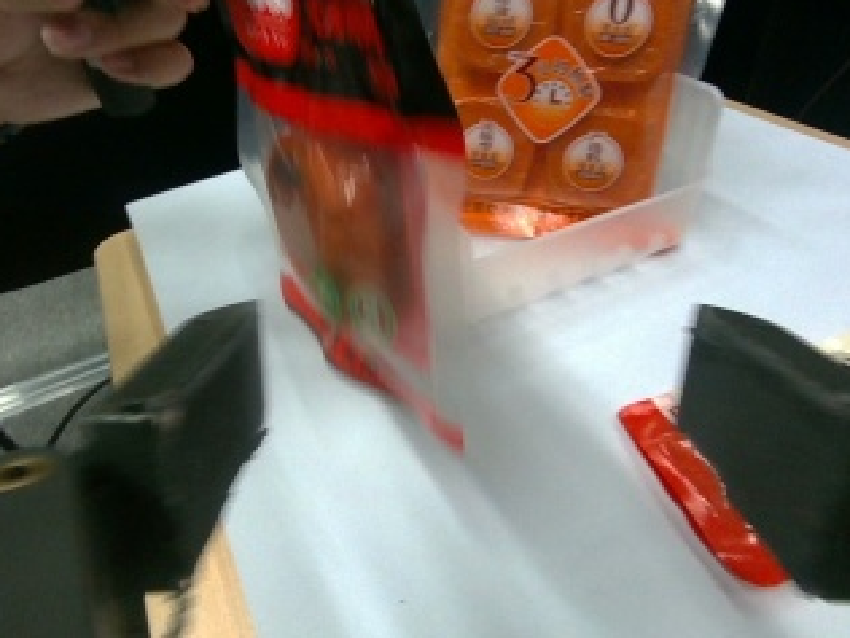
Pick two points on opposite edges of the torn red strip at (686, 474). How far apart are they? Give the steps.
Actual size ≈ 8.8 cm
Edge pixels: (640, 402), (760, 588)
Size in pixels = √((760 − 640)² + (588 − 402)²) = 221 px
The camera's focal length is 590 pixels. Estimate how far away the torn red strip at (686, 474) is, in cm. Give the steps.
Depth = focal length × actual size / size in pixels = 590 × 8.8 / 221 = 23.5 cm
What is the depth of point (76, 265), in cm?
134.6
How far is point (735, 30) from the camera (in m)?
1.36
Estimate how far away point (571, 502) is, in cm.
25.0
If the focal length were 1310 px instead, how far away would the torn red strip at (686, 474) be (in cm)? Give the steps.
Depth = focal length × actual size / size in pixels = 1310 × 8.8 / 221 = 52.2 cm
